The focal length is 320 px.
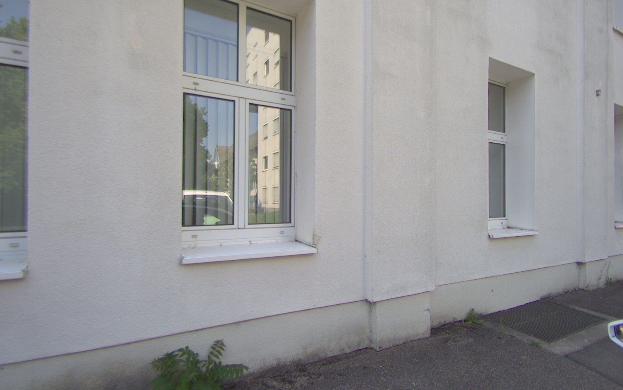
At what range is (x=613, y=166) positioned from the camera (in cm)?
696

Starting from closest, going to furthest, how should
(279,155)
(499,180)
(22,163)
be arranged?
(22,163), (279,155), (499,180)

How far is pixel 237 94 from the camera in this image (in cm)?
298

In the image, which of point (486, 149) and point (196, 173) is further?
point (486, 149)

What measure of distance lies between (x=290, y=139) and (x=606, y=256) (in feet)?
22.1

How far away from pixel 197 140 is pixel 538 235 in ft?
16.7

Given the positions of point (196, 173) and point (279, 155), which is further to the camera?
point (279, 155)

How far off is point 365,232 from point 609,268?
6.13 metres

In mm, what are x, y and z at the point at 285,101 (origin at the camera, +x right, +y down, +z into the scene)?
(-294, -938, 3257)

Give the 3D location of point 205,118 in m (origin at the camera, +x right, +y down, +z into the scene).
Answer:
(-1.14, -0.79, 3.35)

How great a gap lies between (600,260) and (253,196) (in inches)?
258

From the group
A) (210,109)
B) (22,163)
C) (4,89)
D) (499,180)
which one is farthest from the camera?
(499,180)

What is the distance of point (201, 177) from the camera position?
3.33 meters

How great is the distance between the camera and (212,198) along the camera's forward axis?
3.40 meters

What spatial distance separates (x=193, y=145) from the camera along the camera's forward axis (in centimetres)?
329

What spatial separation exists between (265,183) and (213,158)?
0.67 meters

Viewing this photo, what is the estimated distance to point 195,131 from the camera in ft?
10.9

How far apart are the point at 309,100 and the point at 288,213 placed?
3.54ft

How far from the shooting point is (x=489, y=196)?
212 inches

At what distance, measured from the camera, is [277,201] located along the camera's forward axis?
3754 mm

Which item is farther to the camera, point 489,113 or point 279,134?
point 489,113

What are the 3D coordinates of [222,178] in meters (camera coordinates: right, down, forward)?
(-0.98, -0.19, 3.40)

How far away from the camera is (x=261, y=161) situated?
11.6 feet
